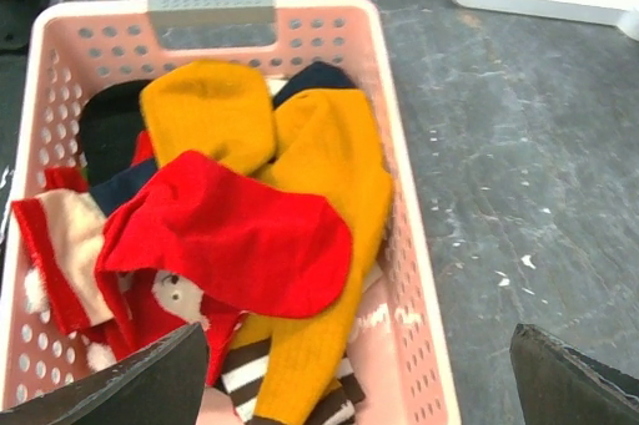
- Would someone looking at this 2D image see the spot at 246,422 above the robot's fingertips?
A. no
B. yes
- A.
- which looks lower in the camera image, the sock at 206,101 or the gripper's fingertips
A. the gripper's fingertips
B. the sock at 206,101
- A.
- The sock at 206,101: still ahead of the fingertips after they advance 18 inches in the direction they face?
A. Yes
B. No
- B.
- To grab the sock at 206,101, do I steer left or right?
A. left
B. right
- A.
